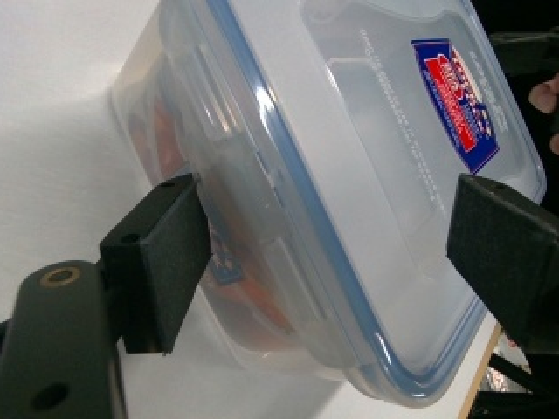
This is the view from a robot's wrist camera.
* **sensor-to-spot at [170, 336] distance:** 3.0 inches
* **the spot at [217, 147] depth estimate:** 3.5 inches
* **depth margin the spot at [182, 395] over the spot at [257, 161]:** 1.3 inches
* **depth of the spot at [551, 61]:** 8.8 inches
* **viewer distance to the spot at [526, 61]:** 9.0 inches
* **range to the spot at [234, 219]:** 3.5 inches
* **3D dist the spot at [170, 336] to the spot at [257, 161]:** 1.5 inches
